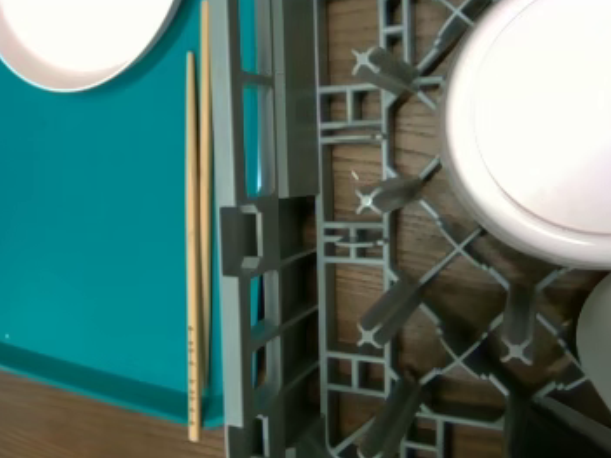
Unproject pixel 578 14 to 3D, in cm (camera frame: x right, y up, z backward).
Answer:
(8.4, 6.6, -18.2)

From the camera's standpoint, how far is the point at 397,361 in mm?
308

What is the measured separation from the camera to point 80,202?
385 mm

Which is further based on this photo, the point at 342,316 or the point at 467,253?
the point at 342,316

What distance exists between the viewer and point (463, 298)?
0.294 metres

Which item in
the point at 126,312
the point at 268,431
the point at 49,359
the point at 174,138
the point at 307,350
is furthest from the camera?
the point at 49,359

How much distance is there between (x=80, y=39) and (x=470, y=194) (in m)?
0.286

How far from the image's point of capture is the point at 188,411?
358 mm

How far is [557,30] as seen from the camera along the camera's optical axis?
0.185 m

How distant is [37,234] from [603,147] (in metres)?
0.368

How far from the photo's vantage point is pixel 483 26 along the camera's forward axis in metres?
0.193

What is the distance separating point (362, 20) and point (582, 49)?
137 millimetres

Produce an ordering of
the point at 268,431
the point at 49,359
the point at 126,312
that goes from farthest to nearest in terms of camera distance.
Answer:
the point at 49,359 > the point at 126,312 > the point at 268,431

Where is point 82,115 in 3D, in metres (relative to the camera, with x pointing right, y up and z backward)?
(-0.155, 0.078, -0.375)

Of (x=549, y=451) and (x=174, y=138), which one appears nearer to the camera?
(x=549, y=451)

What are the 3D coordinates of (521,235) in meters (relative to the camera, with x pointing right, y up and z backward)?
(0.072, -0.002, -0.198)

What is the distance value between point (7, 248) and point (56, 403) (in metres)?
0.127

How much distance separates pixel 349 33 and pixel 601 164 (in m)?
0.157

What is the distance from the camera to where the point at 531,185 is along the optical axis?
0.639 ft

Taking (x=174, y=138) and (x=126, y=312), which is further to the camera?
(x=126, y=312)

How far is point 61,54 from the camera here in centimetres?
36.9

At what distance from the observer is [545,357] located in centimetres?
27.9

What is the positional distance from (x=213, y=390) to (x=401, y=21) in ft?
0.805
